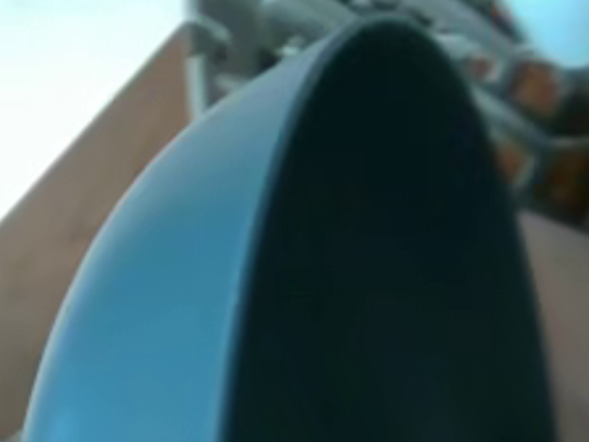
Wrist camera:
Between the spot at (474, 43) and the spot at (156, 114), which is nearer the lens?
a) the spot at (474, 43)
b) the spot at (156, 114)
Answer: a
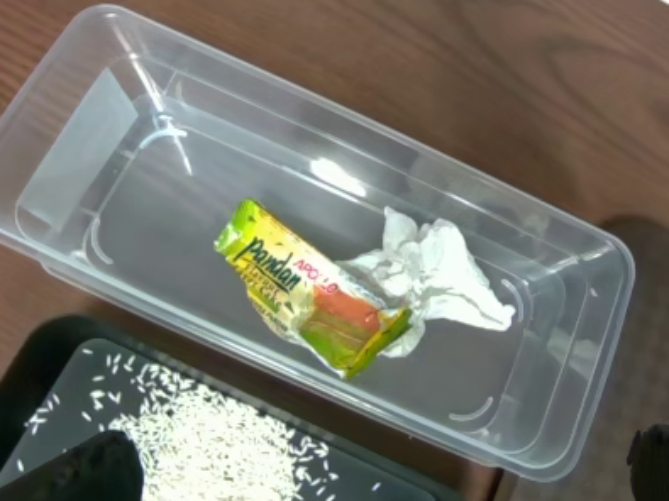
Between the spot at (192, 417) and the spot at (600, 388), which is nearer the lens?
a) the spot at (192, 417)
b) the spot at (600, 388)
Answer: b
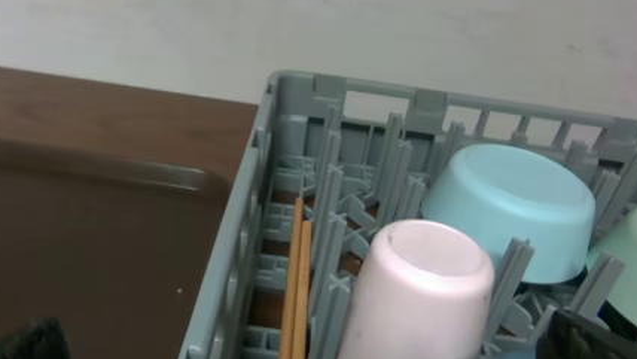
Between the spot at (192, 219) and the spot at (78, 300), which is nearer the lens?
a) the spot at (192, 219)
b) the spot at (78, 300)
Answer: b
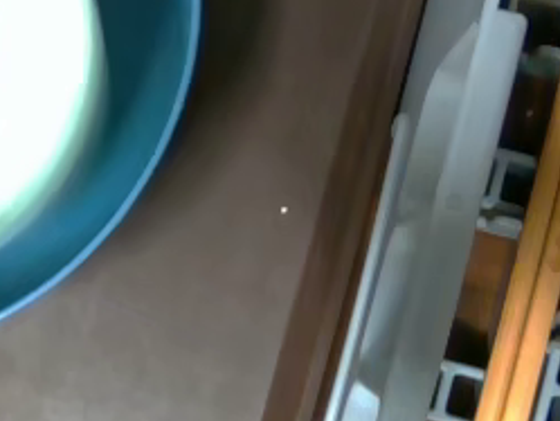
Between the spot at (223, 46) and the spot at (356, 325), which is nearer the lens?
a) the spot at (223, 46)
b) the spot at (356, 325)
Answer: b
